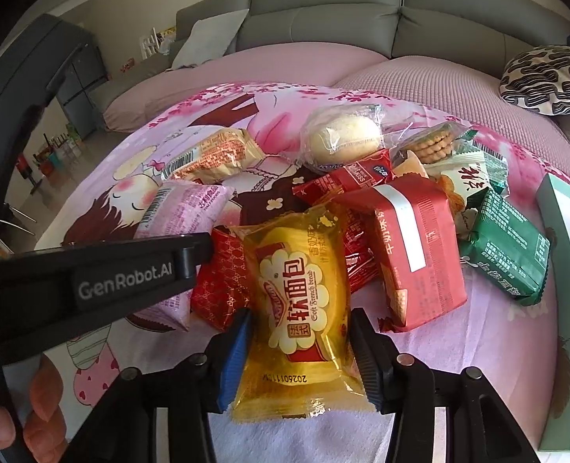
Is point (439, 291) more in the foreground than point (195, 336)? Answer yes or no.
yes
how far away is point (380, 297) from the camera in this shot
Round it.
about 12 cm
Camera-to-point (272, 204) range? Round it.
about 18 cm
Using depth, how far is point (380, 297) from point (439, 291)? Round it.
about 3 cm
depth check: point (269, 359) beyond point (229, 235)? Answer yes or no.
no
